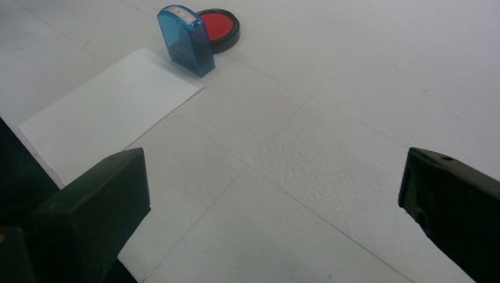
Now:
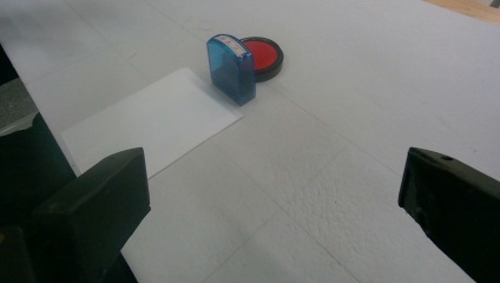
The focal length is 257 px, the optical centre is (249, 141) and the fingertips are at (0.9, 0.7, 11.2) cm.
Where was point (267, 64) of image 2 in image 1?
[223, 33]
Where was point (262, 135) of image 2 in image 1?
[224, 101]
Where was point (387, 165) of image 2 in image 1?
[346, 114]
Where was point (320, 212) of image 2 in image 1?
[285, 164]
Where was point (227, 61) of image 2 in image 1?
[179, 32]
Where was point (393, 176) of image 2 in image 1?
[352, 123]
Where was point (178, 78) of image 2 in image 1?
[136, 58]
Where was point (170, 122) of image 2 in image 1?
[132, 101]
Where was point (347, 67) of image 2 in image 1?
[303, 29]
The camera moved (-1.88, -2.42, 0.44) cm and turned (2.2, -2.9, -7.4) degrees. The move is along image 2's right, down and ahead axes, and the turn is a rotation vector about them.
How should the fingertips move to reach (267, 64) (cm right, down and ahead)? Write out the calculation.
Same point in image 1: (223, 33)
Lens distortion: small
Without the rotation = (223, 33) rotated by (-2.2, 2.9, 7.4) degrees = (250, 43)
Parallax in y = 43 - 64 = -21 px
Pixels from centre = 43 - 141 = -98 px
Depth = (focal length * move down - pixels from centre * move ahead) / parallax = (257 * (-2.42) - (-98) * 0.44) / (-21) = (-621.94 - (-43.12)) / (-21) = -578.82 / (-21) = 27.6 cm
Right of the camera = (x - centre x) * depth / focal length = (267 - 249) * 27.6 / 257 = 1.9 cm
Down from the camera = (y - centre y) * depth / focal length = (64 - 141) * 27.6 / 257 = -8.3 cm
Offset = (right, down, depth) - fingertips = (1.9, -8.3, 27.6) - (0.9, 0.7, 11.2) = (1.0, -9.0, 16.4) cm
Between the fingers? no
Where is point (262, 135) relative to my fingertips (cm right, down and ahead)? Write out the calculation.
Same point in image 1: (224, 101)
Lens distortion: small
Without the rotation = (224, 101) rotated by (-2.2, 2.9, 7.4) degrees = (242, 109)
Parallax in y = 109 - 135 = -26 px
Pixels from centre = 109 - 141 = -32 px
Depth = (focal length * move down - pixels from centre * move ahead) / parallax = (257 * (-2.42) - (-32) * 0.44) / (-26) = (-621.94 - (-14.08)) / (-26) = -607.86 / (-26) = 23.4 cm
Right of the camera = (x - centre x) * depth / focal length = (262 - 249) * 23.4 / 257 = 1.2 cm
Down from the camera = (y - centre y) * depth / focal length = (135 - 141) * 23.4 / 257 = -0.5 cm
Offset = (right, down, depth) - fingertips = (1.2, -0.5, 23.4) - (0.9, 0.7, 11.2) = (0.3, -1.2, 12.2) cm
Between the fingers? no
